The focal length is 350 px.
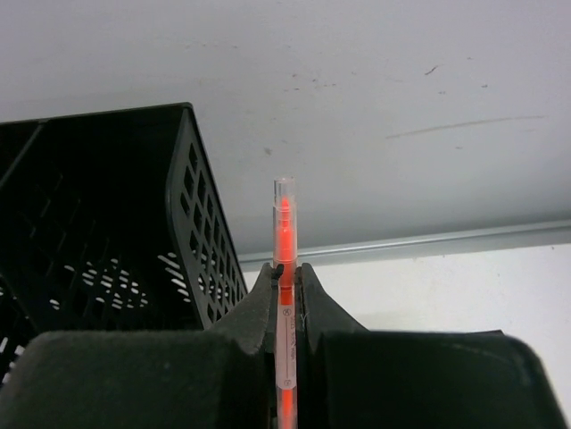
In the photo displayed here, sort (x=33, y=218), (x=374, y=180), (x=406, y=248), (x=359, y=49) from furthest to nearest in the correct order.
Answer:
(x=406, y=248) > (x=374, y=180) > (x=359, y=49) > (x=33, y=218)

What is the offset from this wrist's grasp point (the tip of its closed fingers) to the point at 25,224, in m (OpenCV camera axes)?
(-0.128, -0.019, 0.022)

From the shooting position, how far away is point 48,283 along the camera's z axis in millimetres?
182

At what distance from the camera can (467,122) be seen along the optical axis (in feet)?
1.23

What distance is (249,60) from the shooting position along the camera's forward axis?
31.0cm

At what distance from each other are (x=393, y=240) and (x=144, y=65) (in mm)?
359

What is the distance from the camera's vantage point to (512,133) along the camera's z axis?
0.39 metres

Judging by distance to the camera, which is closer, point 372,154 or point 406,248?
point 372,154

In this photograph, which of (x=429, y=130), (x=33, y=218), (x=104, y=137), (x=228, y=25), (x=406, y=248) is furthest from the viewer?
(x=406, y=248)

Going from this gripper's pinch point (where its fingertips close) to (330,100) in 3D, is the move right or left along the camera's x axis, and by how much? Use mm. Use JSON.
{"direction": "right", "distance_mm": 42}

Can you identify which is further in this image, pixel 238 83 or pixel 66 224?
pixel 238 83

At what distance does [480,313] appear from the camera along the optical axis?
1.264ft

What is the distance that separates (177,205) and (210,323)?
0.246 ft

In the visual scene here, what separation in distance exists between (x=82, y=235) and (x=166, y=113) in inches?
3.77

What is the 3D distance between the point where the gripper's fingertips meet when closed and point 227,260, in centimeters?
12.9

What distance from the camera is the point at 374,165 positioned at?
0.41m

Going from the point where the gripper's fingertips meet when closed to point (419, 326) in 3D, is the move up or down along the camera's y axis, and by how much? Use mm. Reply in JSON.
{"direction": "down", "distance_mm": 96}

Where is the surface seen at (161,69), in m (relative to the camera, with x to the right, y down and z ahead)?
(-0.114, -0.131, 0.309)

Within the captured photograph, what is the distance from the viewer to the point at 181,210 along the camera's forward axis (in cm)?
16.5

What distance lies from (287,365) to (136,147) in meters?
0.16

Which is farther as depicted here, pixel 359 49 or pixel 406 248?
pixel 406 248

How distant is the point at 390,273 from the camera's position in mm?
426

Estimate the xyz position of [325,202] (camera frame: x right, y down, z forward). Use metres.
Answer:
(0.044, -0.018, 0.443)

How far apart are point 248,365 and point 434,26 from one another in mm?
342

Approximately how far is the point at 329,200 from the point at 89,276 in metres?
0.29

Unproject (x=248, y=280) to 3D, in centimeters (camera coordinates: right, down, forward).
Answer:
(-5.1, 7.7, 43.0)

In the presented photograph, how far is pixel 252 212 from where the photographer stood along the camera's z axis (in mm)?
446
